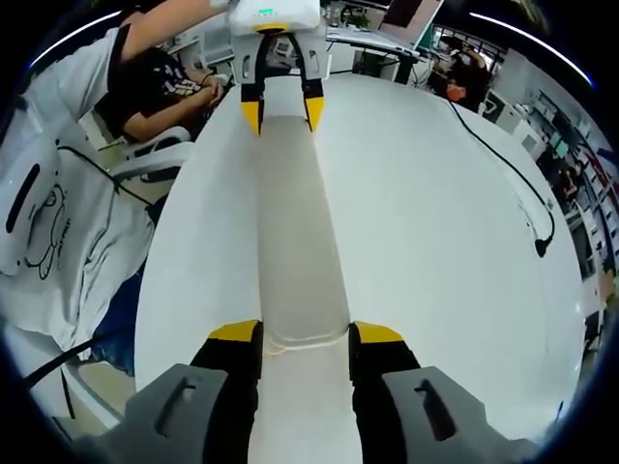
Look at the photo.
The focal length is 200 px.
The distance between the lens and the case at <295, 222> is 0.138 m.
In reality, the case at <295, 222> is 0.051 m wide.
